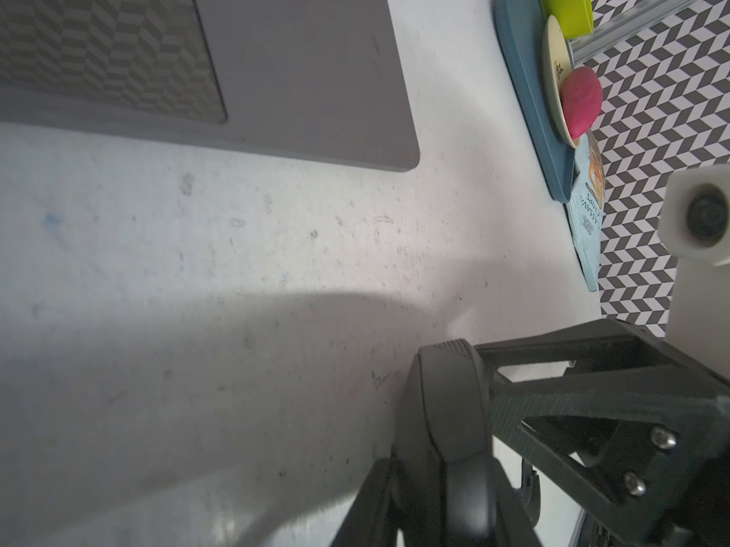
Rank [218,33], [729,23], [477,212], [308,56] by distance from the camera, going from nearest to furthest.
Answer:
[218,33] < [308,56] < [477,212] < [729,23]

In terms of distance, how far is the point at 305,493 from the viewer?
0.099m

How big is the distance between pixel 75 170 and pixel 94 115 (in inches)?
0.46

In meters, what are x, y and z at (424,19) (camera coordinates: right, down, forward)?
(0.038, -0.146, 0.189)

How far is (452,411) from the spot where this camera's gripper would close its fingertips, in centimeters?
3.3

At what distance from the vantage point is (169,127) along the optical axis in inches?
3.26

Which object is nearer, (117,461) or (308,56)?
(117,461)

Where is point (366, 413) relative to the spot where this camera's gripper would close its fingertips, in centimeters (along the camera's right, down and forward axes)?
(-1.2, -0.2, 2.7)

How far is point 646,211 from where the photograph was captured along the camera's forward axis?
56.0cm

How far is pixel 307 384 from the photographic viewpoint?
0.104 m

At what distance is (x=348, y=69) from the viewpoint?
0.426ft

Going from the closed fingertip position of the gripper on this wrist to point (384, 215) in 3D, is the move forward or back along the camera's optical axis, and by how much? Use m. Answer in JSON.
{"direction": "forward", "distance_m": 0.046}

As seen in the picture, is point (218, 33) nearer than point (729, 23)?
Yes

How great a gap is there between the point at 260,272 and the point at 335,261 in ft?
0.094

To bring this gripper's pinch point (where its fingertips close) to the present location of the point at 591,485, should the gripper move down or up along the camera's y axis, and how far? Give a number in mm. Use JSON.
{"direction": "down", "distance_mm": 26}

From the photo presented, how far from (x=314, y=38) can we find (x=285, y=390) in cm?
11.8

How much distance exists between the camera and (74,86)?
7.2 centimetres

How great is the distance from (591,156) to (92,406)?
60.0 cm

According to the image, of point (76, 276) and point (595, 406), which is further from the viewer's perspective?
point (595, 406)

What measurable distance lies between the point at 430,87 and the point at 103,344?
0.188 m

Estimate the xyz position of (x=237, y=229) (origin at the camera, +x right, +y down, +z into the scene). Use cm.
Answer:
(-3.5, -1.1, 9.4)

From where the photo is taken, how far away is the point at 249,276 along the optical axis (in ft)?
0.310

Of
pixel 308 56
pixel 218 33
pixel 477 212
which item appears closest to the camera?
pixel 218 33

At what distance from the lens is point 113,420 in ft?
0.235

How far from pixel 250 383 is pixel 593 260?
1.745 ft

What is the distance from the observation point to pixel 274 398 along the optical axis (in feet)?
0.314

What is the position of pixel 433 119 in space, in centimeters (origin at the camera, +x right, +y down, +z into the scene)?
(4.2, -8.5, 18.0)
